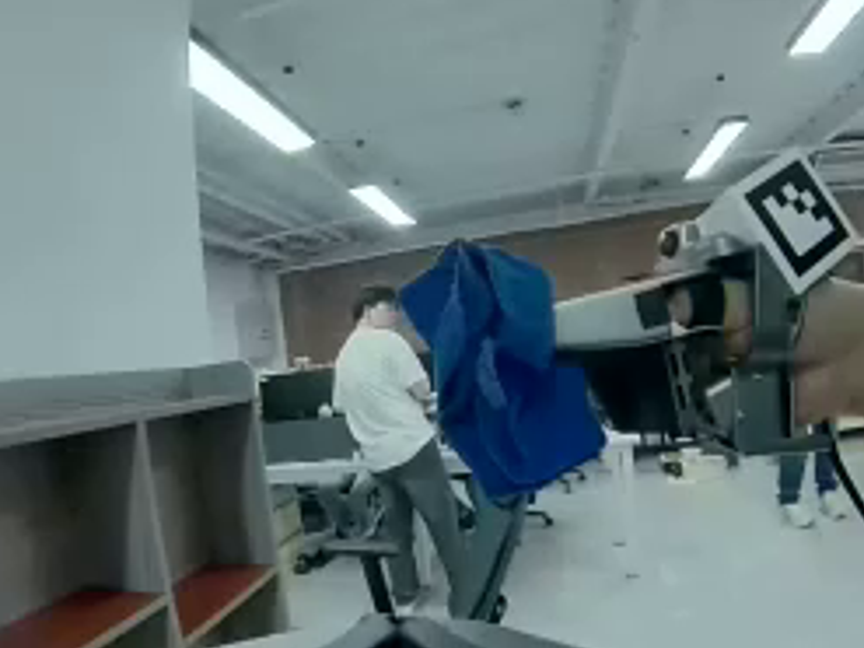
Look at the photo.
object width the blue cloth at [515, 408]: 59 millimetres
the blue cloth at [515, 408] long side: 130 millimetres
